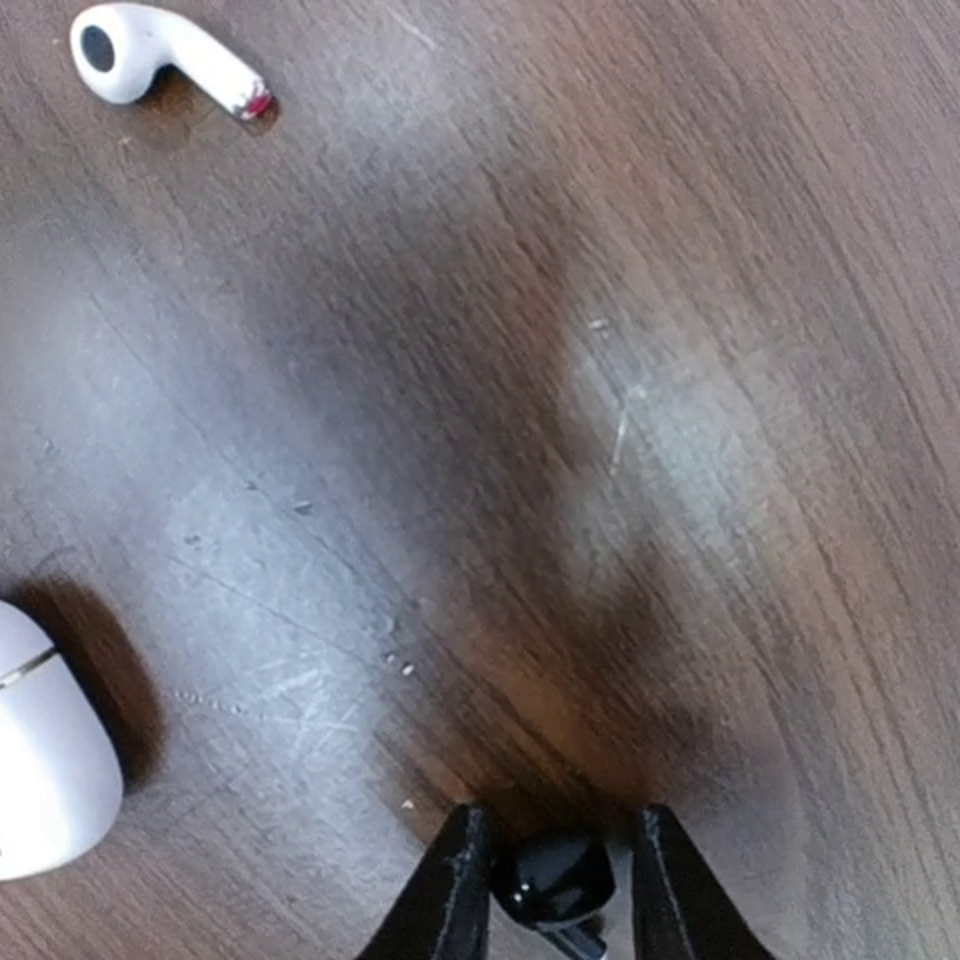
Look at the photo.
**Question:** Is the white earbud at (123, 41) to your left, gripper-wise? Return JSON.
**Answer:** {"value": true}

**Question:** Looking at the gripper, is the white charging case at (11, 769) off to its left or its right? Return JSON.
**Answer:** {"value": "left"}

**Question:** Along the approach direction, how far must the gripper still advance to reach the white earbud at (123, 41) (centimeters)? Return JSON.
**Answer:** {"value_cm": 1.8}

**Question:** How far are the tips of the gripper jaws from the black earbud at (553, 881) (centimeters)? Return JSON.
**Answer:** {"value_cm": 0.7}

